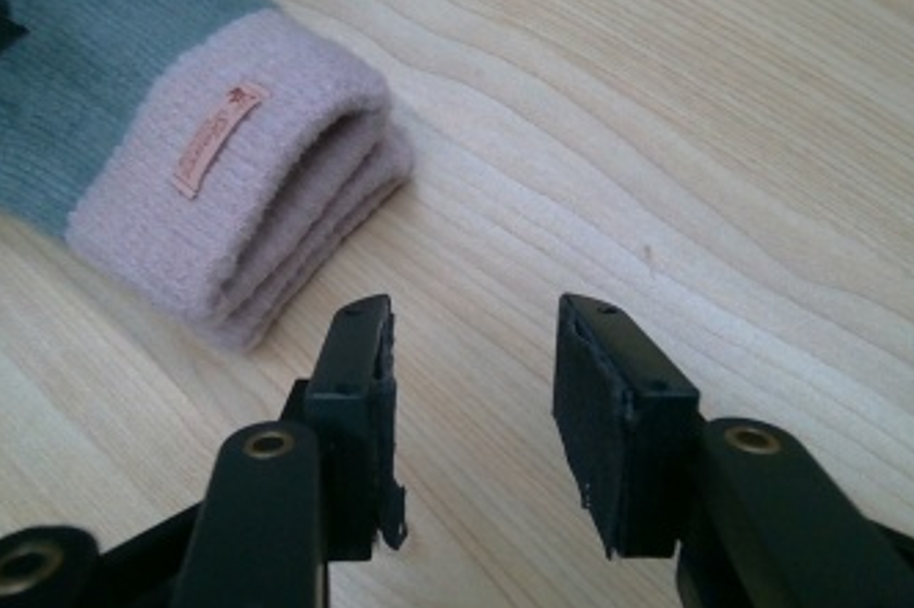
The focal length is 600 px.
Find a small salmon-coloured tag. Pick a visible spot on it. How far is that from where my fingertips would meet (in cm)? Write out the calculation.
Where the fingertips would meet: at (473, 337), depth: about 11.2 cm
Small salmon-coloured tag: at (246, 94), depth: about 14.4 cm
Forward = object depth - fingertip depth = 14.4 - 11.2 = 3.2 cm
Right of the fingertips: about -5.2 cm
Down from the fingertips: about -5.7 cm
Total distance = sqrt(forward^2 + right^2 + down^2) = sqrt(3.2^2 + (-5.2)^2 + (-5.7)^2) = 8.4 cm
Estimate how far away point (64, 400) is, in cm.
16.7
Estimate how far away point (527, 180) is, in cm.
17.7
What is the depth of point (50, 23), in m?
0.181
